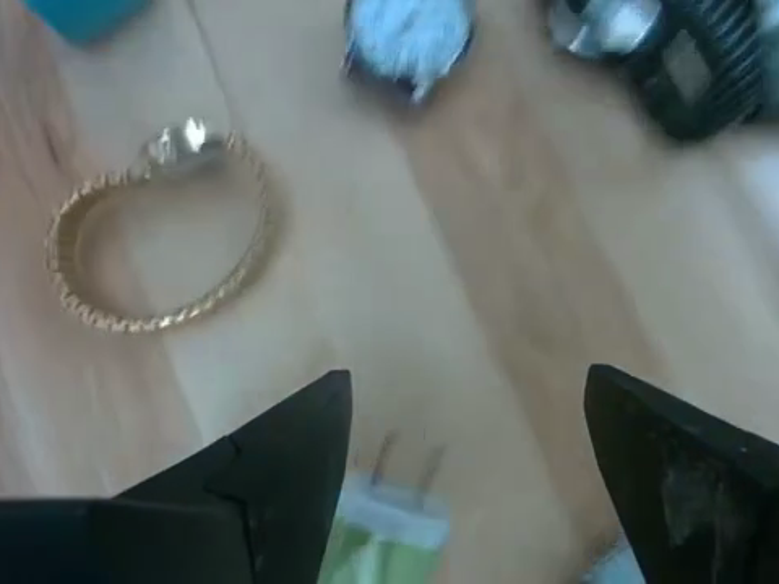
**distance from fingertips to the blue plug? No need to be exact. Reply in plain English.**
From the fingertips, the distance to the blue plug comes to 6 in.

